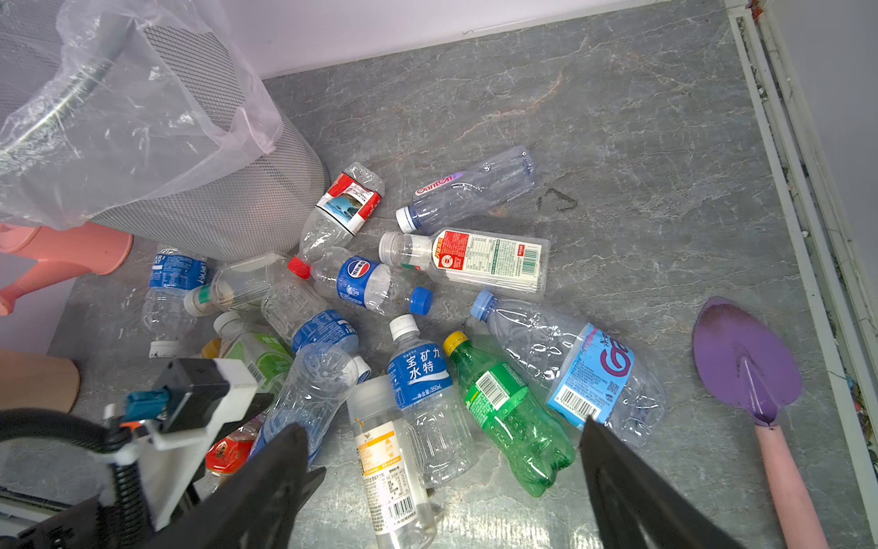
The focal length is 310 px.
- What's the approach distance from the fingertips to the whole purple trowel located at (746,356)?
- 15.7 centimeters ahead.
- How much lateral travel brings the tool tip in line with the whole purple trowel located at (746,356)?
- Roughly 28.5 centimeters to the right for the whole purple trowel located at (746,356).
